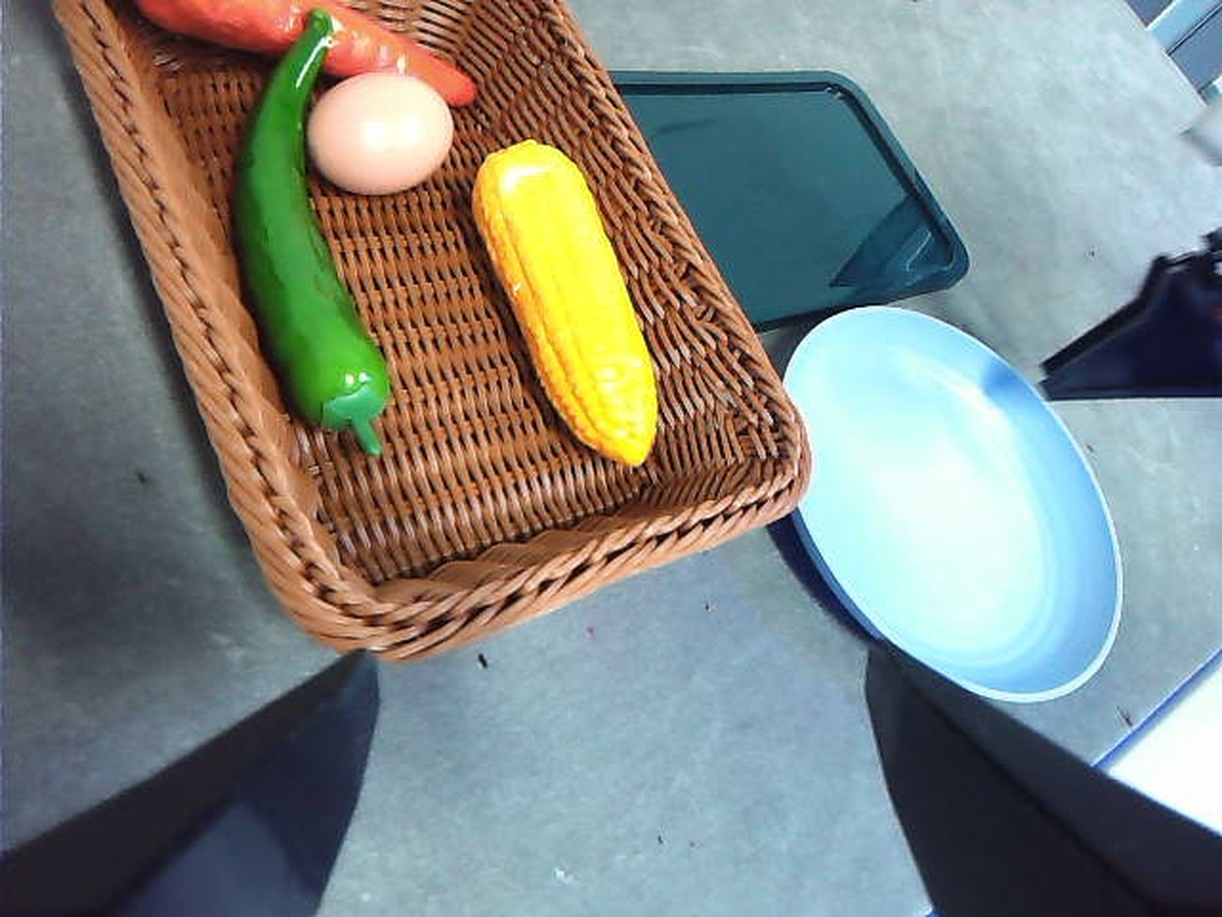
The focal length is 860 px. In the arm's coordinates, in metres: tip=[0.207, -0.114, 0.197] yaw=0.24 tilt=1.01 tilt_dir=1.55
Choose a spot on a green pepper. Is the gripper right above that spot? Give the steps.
Green pepper: pixel (293, 258)
Going straight down, the gripper lands at: (406, 873)
Error right in the image: about -0.072 m
Error up in the image: about 0.175 m
Image right, in the arm's axes = (cos(yaw), sin(yaw)) = (cos(0.24), sin(0.24)) = (0.971, 0.238)
Image up, in the arm's axes = (-sin(yaw), cos(yaw)) = (-0.238, 0.971)
Move = error right * image right + error up * image up = -0.072 * (0.971, 0.238) + 0.175 * (-0.238, 0.971) = (-0.112, 0.153) m
Goal = tip + move = (0.207, -0.114) + (-0.112, 0.153) = (0.095, 0.039) m
Distance to move = sqrt((-0.112)^2 + 0.153^2) = 0.190 m
Lined up (within 0.02 m)? 0.190 >= 0.02, so no
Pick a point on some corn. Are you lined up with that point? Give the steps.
Corn: pixel (568, 298)
Going straight down, the gripper lands at: (406, 873)
Error right in the image: about 0.021 m
Error up in the image: about 0.184 m
Image right, in the arm's axes = (cos(yaw), sin(yaw)) = (cos(0.24), sin(0.24)) = (0.971, 0.238)
Image up, in the arm's axes = (-sin(yaw), cos(yaw)) = (-0.238, 0.971)
Move = error right * image right + error up * image up = 0.021 * (0.971, 0.238) + 0.184 * (-0.238, 0.971) = (-0.023, 0.184) m
Goal = tip + move = (0.207, -0.114) + (-0.023, 0.184) = (0.184, 0.070) m
Distance to move = sqrt((-0.023)^2 + 0.184^2) = 0.185 m
Lined up (within 0.02 m)? 0.185 >= 0.02, so no
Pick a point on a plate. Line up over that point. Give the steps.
Plate: pixel (955, 505)
Going straight down, the gripper lands at: (406, 873)
Error right in the image: about 0.248 m
Error up in the image: about 0.182 m
Image right, in the arm's axes = (cos(yaw), sin(yaw)) = (cos(0.24), sin(0.24)) = (0.971, 0.238)
Image up, in the arm's axes = (-sin(yaw), cos(yaw)) = (-0.238, 0.971)
Move = error right * image right + error up * image up = 0.248 * (0.971, 0.238) + 0.182 * (-0.238, 0.971) = (0.197, 0.236) m
Goal = tip + move = (0.207, -0.114) + (0.197, 0.236) = (0.404, 0.122) m
Distance to move = sqrt(0.197^2 + 0.236^2) = 0.307 m
Lined up already (within 0.02 m)? 0.307 >= 0.02, so no
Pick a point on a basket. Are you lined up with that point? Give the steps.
Basket: pixel (212, 409)
Going straight down, the gripper lands at: (406, 873)
Error right in the image: about -0.079 m
Error up in the image: about 0.098 m
Image right, in the arm's axes = (cos(yaw), sin(yaw)) = (cos(0.24), sin(0.24)) = (0.971, 0.238)
Image up, in the arm's axes = (-sin(yaw), cos(yaw)) = (-0.238, 0.971)
Move = error right * image right + error up * image up = -0.079 * (0.971, 0.238) + 0.098 * (-0.238, 0.971) = (-0.100, 0.076) m
Goal = tip + move = (0.207, -0.114) + (-0.100, 0.076) = (0.107, -0.038) m
Distance to move = sqrt((-0.100)^2 + 0.076^2) = 0.126 m
Lined up (within 0.02 m)? 0.126 >= 0.02, so no
